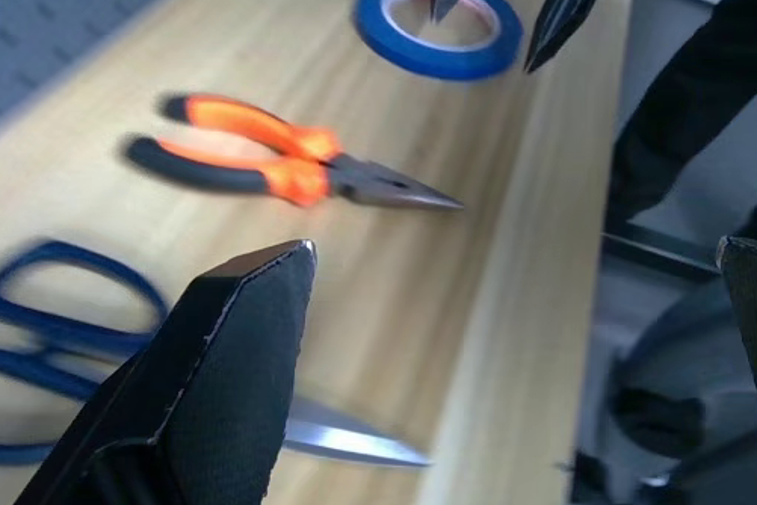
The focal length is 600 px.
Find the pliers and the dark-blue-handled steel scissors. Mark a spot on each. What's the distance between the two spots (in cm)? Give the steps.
Pliers: at (310, 170), depth ~ 27.9 cm
Dark-blue-handled steel scissors: at (59, 333), depth ~ 21.2 cm
Offset across the image ~ 9.7 cm
Depth offset = 27.9 - 21.2 = 6.7 cm
Straight-line distance = sqrt(offset across the image**2 + depth offset**2) = sqrt(9.7**2 + 6.7**2) = 11.8 cm
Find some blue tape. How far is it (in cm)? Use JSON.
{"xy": [438, 61], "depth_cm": 36.2}
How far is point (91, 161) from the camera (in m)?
0.271
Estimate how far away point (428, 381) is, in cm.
23.8
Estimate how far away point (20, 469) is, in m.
0.189
